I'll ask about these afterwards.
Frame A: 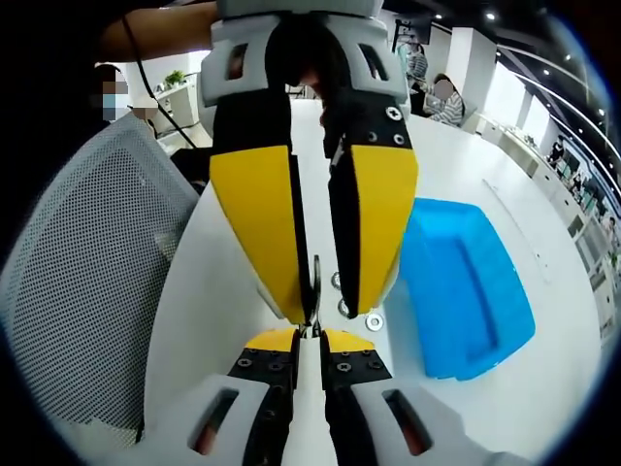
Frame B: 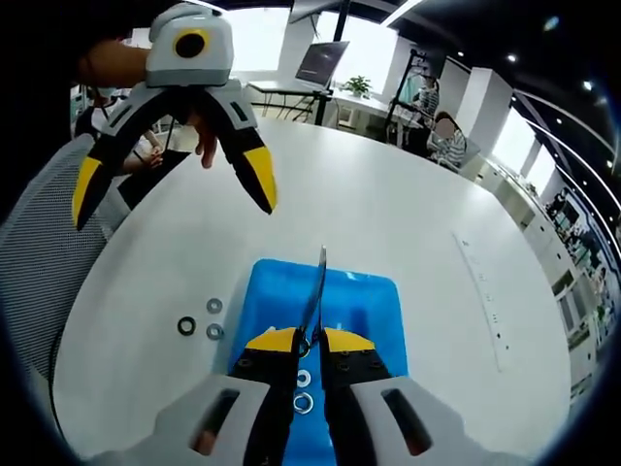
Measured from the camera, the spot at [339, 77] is 285.1 centimeters away.
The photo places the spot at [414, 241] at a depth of 30.2 centimeters.
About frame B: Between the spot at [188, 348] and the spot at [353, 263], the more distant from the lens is the spot at [353, 263].
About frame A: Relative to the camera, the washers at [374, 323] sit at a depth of 15.7 centimeters.
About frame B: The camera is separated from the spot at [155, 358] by 12.0 centimeters.
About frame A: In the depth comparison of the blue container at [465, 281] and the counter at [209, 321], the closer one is the counter.
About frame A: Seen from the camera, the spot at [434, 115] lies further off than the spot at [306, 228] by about 136.5 centimeters.
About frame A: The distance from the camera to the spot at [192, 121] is 248.3 centimeters.
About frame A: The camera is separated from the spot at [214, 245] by 20.0 centimeters.
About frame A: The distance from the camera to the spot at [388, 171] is 5.0 centimeters.
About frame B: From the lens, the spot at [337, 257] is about 24.8 centimeters away.
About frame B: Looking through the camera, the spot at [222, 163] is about 35.6 centimeters away.
